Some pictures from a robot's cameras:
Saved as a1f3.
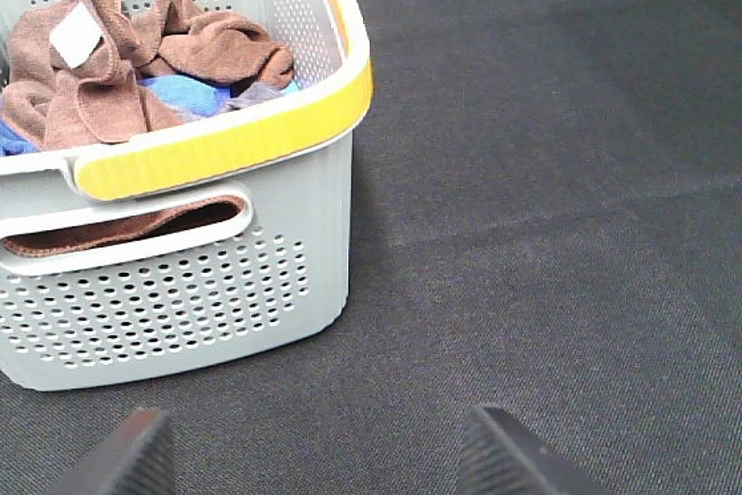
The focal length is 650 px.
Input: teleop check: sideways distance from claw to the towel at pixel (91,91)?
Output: Left 13.9 cm
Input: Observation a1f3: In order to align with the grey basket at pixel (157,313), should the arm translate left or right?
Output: Left
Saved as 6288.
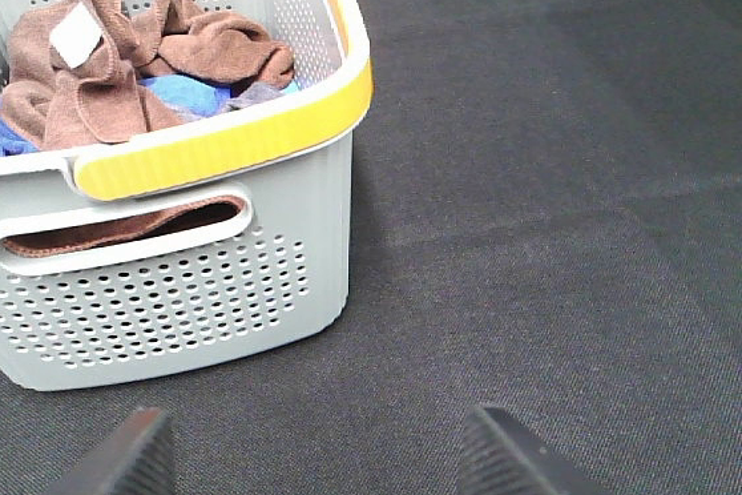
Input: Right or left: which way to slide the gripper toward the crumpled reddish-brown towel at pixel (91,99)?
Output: Left
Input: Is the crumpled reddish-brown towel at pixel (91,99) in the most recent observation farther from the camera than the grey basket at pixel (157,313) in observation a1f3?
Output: Yes
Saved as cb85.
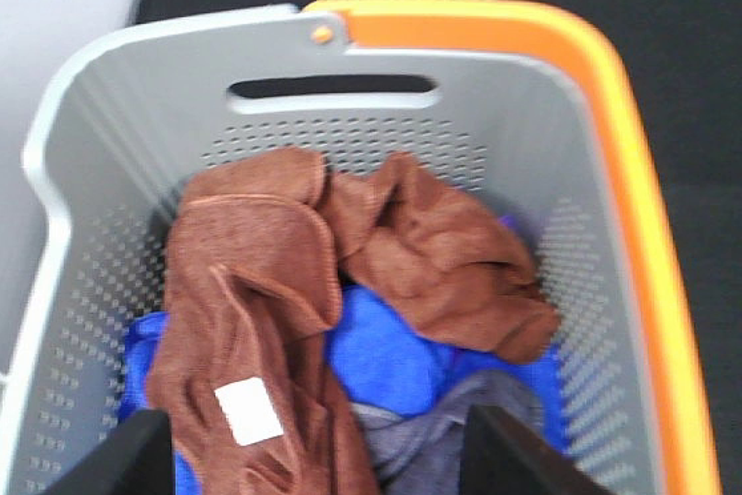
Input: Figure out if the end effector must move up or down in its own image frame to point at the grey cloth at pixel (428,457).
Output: Down
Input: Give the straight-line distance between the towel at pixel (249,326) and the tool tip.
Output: 14.8 cm
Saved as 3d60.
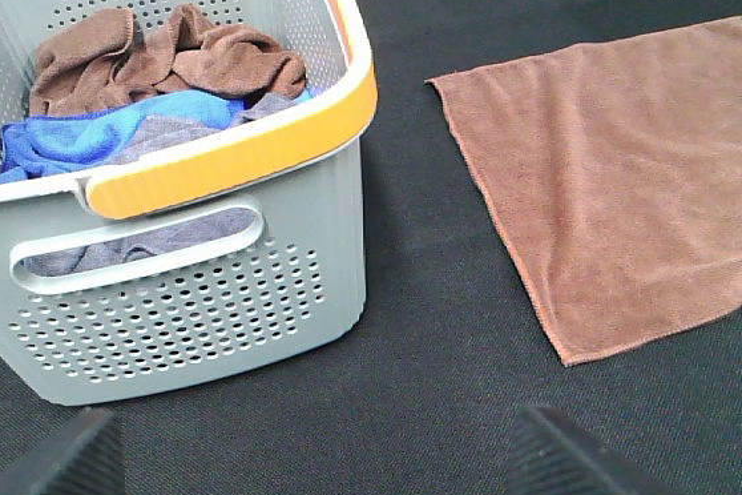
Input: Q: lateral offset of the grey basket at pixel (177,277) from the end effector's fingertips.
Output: Left 6.7 cm
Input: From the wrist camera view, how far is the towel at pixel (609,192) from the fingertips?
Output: 43.8 cm
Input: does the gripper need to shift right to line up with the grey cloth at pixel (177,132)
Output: No
